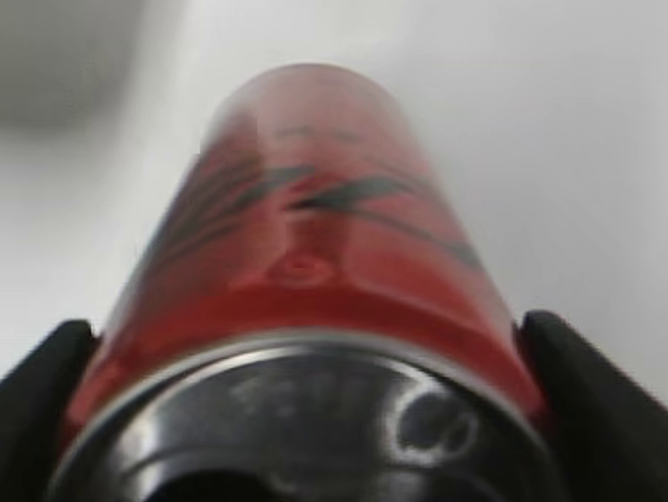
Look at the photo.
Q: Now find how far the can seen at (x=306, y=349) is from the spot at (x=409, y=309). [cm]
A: Approximately 1.3 cm
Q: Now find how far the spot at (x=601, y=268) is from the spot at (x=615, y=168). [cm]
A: Approximately 3.8 cm
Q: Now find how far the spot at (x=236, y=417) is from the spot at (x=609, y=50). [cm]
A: Approximately 26.8 cm
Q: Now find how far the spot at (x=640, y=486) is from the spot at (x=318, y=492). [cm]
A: Approximately 2.9 cm
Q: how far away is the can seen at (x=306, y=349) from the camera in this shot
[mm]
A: Approximately 83 mm
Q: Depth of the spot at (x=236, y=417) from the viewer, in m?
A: Approximately 0.084 m
